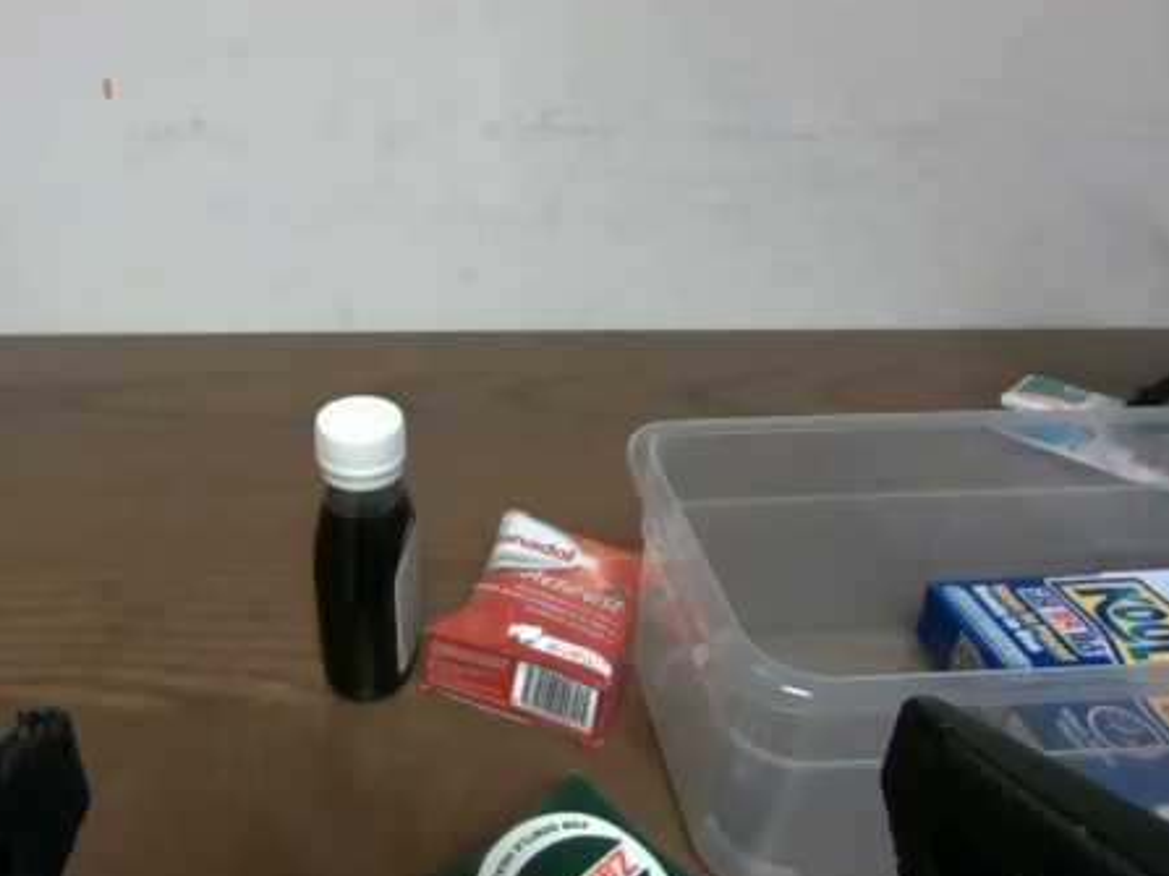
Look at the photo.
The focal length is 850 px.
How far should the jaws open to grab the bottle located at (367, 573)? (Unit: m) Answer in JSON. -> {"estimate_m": 0.036}
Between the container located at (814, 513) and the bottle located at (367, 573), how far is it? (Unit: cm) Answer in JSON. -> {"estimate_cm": 16.8}
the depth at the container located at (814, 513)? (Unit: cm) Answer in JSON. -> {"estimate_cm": 31.8}
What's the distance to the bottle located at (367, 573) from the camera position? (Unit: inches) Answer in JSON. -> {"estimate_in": 11.4}
